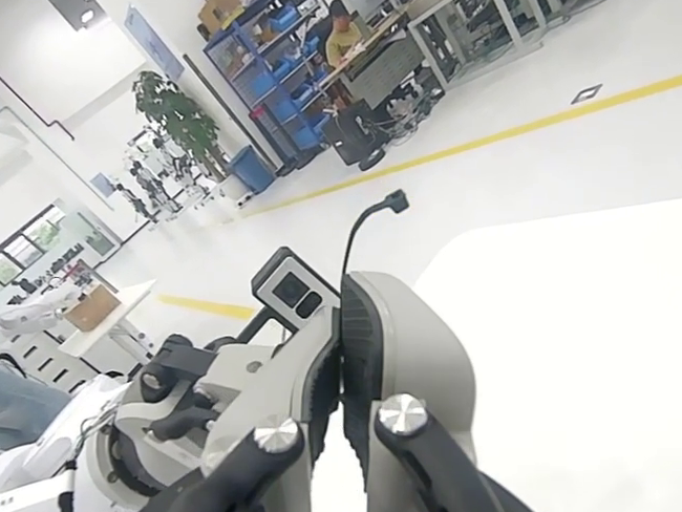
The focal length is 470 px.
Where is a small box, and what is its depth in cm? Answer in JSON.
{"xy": [100, 302], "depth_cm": 267.4}
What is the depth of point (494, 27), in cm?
374.5
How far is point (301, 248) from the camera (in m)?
3.357
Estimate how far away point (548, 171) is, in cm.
206.4
